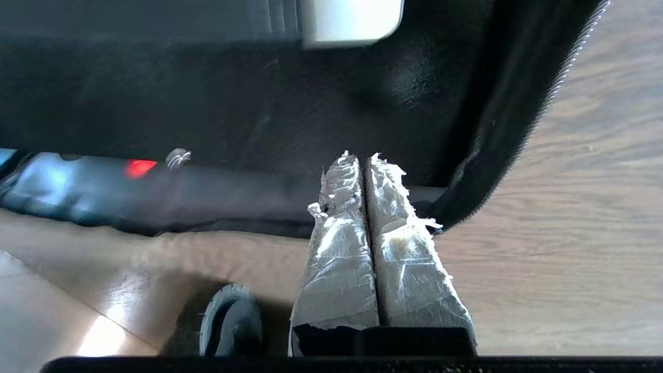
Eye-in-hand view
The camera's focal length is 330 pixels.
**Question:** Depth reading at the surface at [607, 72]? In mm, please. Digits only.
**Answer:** 250

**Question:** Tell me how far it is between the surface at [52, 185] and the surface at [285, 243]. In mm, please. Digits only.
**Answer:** 293

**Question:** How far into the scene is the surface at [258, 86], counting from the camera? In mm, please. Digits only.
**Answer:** 273

